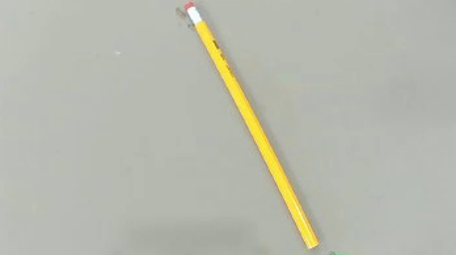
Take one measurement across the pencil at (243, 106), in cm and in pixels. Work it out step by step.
Real size ≈ 18.5 cm
Opposite edges: (191, 3), (314, 247)
Apparent size = √((314 − 191)² + (247 − 3)²) = 273 px
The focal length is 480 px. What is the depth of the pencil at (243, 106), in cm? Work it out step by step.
Distance = focal length × real size / apparent size = 480 × 18.5 / 273 = 32.5 cm
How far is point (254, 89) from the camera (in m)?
0.313
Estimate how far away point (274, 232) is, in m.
0.298
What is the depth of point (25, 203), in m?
0.341
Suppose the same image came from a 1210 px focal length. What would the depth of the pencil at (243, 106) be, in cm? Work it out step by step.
Distance = focal length × real size / apparent size = 1210 × 18.5 / 273 = 82.0 cm
